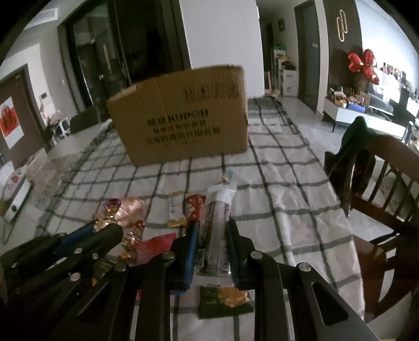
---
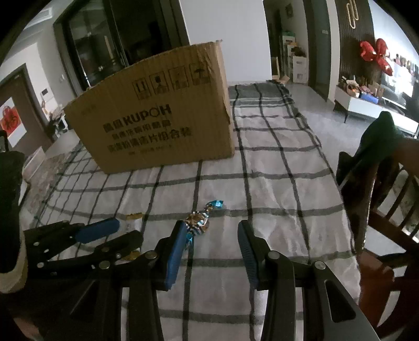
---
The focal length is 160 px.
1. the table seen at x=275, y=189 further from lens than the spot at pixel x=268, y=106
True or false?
False.
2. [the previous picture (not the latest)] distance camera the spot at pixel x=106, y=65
Around 43.6 inches.
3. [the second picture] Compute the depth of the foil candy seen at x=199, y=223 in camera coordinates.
Around 5.9 inches.
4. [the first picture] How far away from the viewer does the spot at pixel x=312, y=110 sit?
Around 87.1 inches.
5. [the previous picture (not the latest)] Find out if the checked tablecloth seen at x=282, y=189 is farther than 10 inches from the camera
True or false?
False.
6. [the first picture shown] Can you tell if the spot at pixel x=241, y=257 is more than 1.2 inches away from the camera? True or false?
True.
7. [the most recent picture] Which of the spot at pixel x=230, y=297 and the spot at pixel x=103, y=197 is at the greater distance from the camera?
The spot at pixel x=103, y=197.
